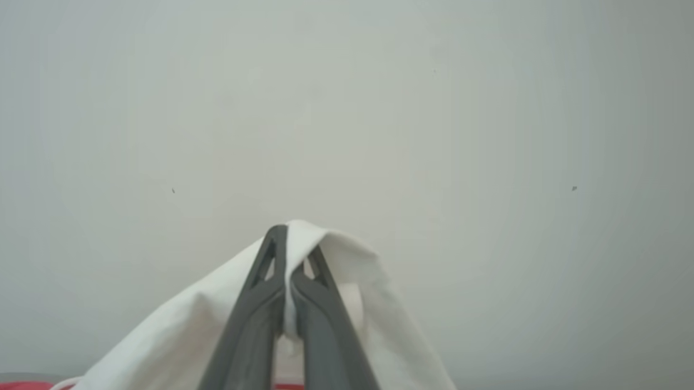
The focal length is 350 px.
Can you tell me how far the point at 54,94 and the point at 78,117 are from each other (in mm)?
61

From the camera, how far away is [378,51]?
48.4cm

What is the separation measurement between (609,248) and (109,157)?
2.479 feet

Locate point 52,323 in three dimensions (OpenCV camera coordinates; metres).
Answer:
(-0.567, 0.250, 0.600)

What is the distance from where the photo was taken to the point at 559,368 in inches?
21.25

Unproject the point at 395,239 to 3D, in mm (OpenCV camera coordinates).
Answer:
(69, 65, 524)

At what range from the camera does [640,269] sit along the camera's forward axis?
509 mm

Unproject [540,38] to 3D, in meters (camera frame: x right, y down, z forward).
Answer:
(0.242, -0.197, 0.470)

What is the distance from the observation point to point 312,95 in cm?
49.7

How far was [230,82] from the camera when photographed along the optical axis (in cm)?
50.3

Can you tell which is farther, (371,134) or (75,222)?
(75,222)

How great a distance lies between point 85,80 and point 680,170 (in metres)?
0.864

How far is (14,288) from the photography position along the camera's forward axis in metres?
0.596

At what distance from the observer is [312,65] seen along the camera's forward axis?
49.2 cm

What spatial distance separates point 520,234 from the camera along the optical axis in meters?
0.512

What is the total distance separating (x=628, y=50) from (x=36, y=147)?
2.957 ft

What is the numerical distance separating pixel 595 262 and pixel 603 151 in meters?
0.150

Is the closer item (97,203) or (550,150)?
(550,150)

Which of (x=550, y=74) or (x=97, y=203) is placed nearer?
(x=550, y=74)

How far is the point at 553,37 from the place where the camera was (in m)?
0.468

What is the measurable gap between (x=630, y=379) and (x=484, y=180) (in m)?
0.363
